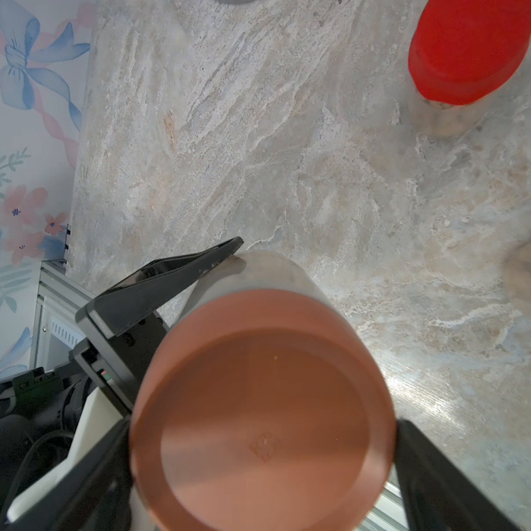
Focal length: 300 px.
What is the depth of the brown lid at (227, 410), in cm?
8.5
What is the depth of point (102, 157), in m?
0.521
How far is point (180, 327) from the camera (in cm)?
9.2
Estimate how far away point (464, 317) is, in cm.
31.6
